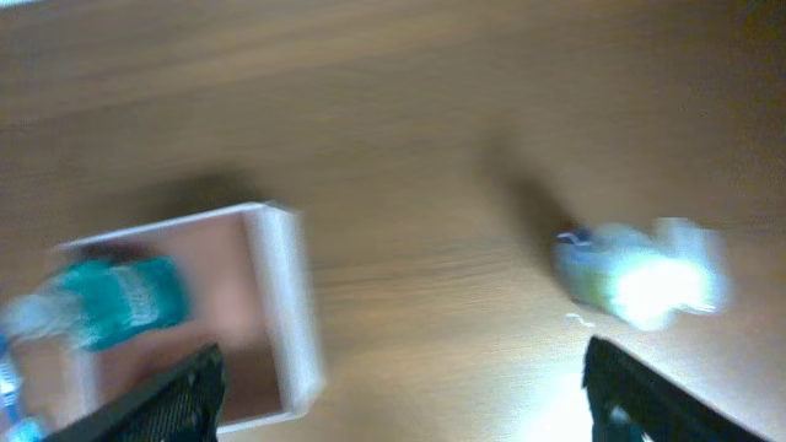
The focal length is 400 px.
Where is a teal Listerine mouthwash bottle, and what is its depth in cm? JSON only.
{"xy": [105, 301], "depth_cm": 31.8}
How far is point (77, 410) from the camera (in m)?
0.444
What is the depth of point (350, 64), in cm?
45.9
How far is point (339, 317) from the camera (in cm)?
43.6
